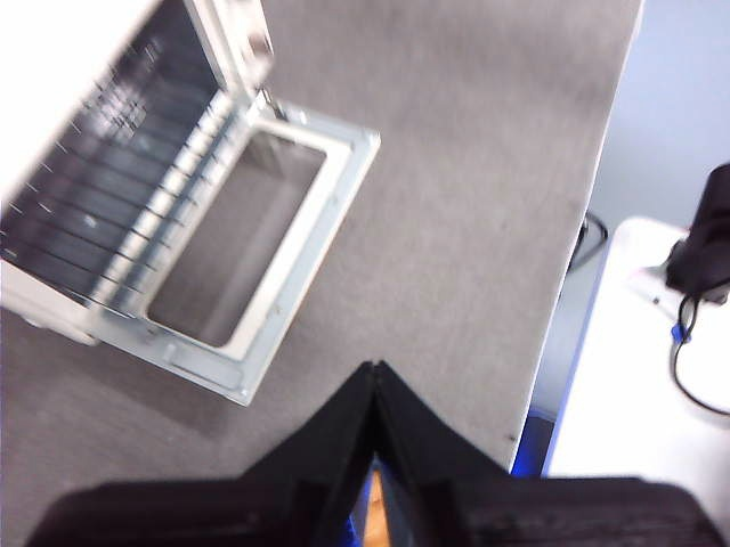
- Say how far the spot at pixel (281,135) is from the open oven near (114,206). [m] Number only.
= 0.203
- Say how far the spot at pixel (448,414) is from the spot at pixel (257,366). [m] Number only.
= 0.177
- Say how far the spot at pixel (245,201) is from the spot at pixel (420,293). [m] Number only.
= 0.213
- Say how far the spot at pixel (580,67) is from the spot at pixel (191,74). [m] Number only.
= 0.429
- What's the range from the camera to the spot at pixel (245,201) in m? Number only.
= 0.557
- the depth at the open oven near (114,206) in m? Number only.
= 0.451
